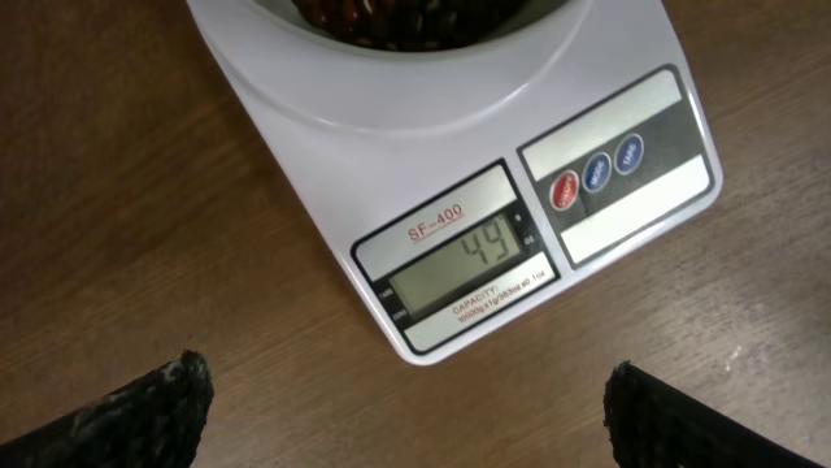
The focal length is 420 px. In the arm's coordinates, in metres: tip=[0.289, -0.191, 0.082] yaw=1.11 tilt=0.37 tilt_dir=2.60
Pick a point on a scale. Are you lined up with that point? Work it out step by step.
Scale: pixel (495, 161)
Where the gripper would land: (407, 304)
Gap right in the image: about 0.032 m
Gap up in the image: about 0.056 m
Image right, in the arm's axes = (cos(yaw), sin(yaw)) = (cos(1.11), sin(1.11)) = (0.445, 0.896)
Image up, in the arm's axes = (-sin(yaw), cos(yaw)) = (-0.896, 0.445)
Move = gap right * image right + gap up * image up = 0.032 * (0.445, 0.896) + 0.056 * (-0.896, 0.445) = (-0.036, 0.054) m
Goal = tip + move = (0.289, -0.191) + (-0.036, 0.054) = (0.253, -0.137) m
Length of the move = sqrt((-0.036)^2 + 0.054^2) = 0.065 m
Lined up (within 0.02 m)? 0.065 >= 0.02, so no
